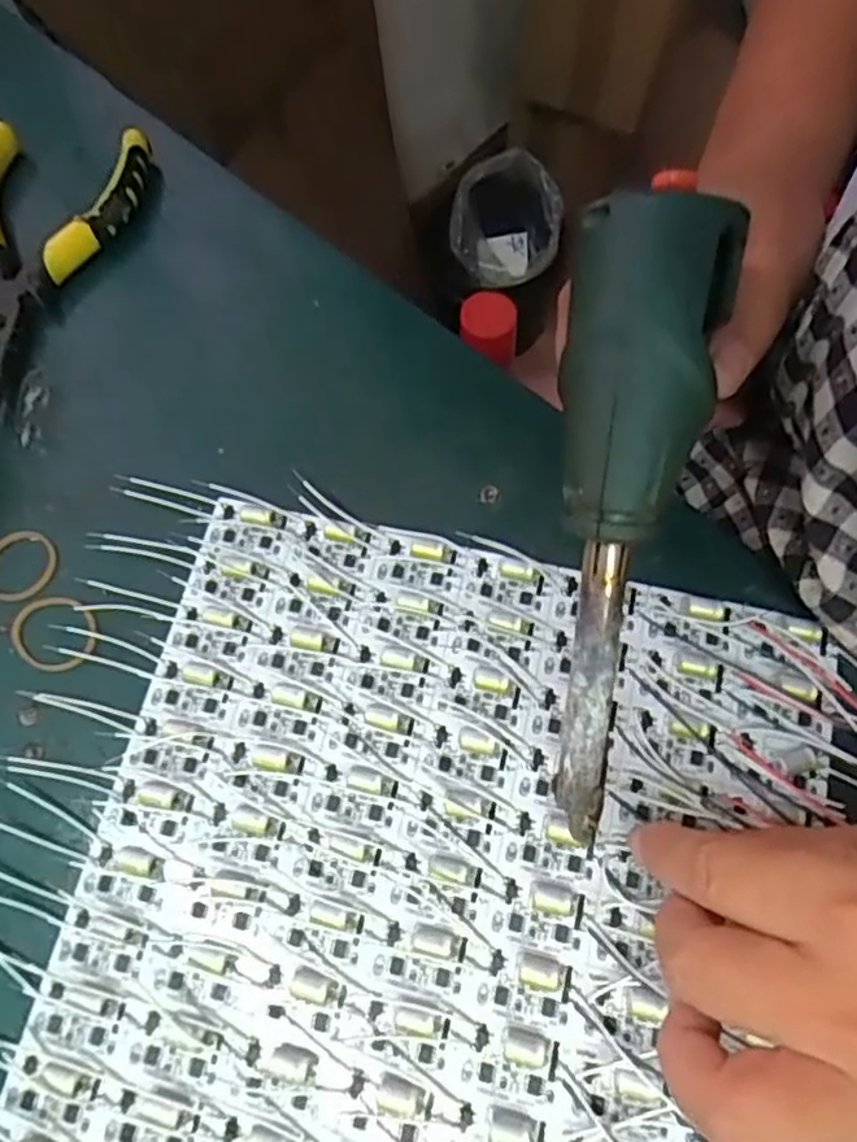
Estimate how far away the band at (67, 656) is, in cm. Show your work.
Edges: (8, 633), (100, 633)
Actual size ≈ 3.5 cm
Apparent size = 100 - 8 = 92 px
Focal length ≈ 750 px
Distance = focal length × actual size / apparent size = 750 × 3.5 / 92 = 28.5 cm
